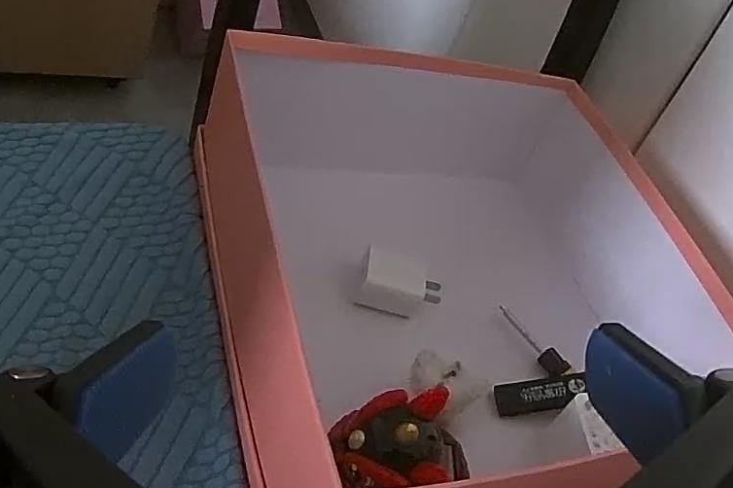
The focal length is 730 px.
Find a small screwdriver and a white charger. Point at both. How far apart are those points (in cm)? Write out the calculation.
Small screwdriver: pixel (526, 335), depth ~ 52.1 cm
White charger: pixel (394, 283), depth ~ 49.2 cm
Difference across the image ~ 10.9 cm
Depth difference = 52.1 - 49.2 = 2.9 cm
Straight-line distance = sqrt(difference across the image**2 + depth difference**2) = sqrt(10.9**2 + 2.9**2) = 11.3 cm
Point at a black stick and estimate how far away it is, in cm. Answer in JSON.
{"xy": [534, 394], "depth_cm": 46.2}
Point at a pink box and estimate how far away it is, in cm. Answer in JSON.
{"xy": [244, 331], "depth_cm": 39.2}
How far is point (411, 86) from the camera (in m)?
0.567
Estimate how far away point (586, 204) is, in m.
0.589
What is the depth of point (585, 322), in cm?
55.7
